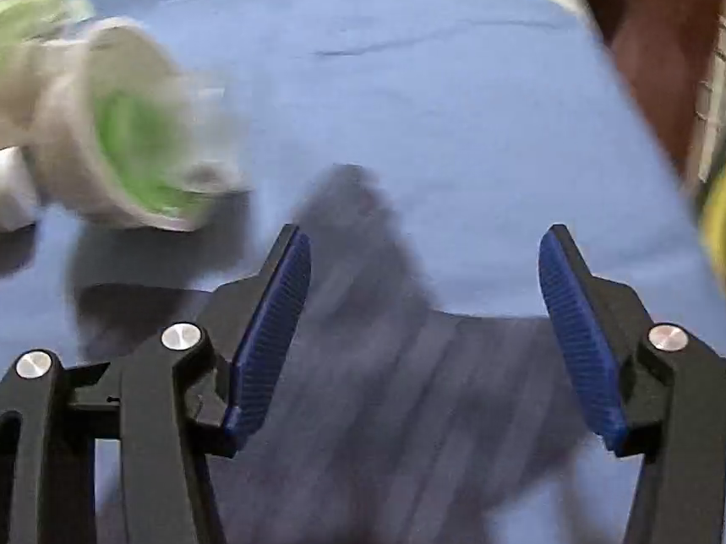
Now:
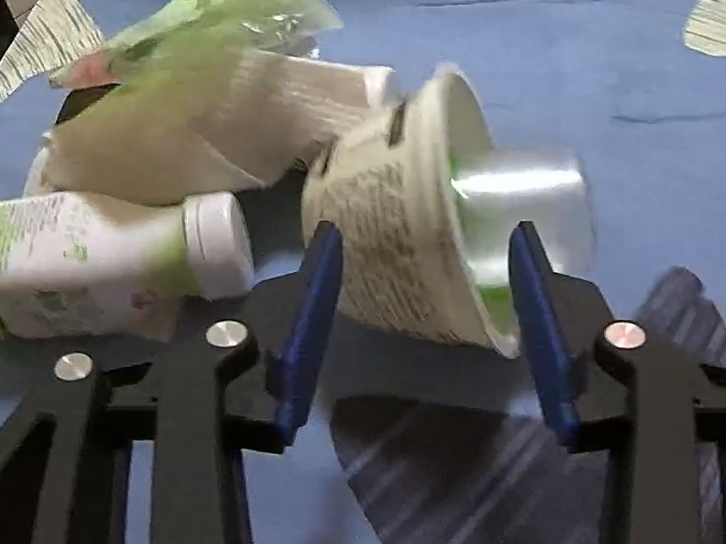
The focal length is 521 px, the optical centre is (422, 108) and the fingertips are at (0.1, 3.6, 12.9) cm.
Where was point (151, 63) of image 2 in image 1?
out of view
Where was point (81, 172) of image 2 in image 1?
out of view
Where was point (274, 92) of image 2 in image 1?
[36, 70]
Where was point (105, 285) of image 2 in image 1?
out of view
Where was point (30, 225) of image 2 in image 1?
out of view
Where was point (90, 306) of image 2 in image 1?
out of view
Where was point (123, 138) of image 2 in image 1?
out of view
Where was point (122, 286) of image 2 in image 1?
out of view
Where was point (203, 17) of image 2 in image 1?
out of view
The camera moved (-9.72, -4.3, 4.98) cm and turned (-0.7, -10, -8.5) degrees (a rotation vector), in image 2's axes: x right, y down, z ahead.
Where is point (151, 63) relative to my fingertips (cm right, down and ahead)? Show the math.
Same point in image 1: out of view, so can't triangulate
Depth by eye ~ 17.7 cm
Right of the camera ~ -10.2 cm
Down from the camera ~ -1.7 cm
Offset = (right, down, depth) - fingertips = (-10.2, -1.7, 17.7) - (0.1, 3.6, 12.9) = (-10.3, -5.3, 4.8) cm
Between the fingers? no
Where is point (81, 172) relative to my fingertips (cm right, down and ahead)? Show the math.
Same point in image 1: out of view, so can't triangulate
Depth by eye ~ 17.6 cm
Right of the camera ~ -13.8 cm
Down from the camera ~ 2.6 cm
Offset = (right, down, depth) - fingertips = (-13.8, 2.6, 17.6) - (0.1, 3.6, 12.9) = (-13.9, -1.0, 4.7) cm
Between the fingers? no
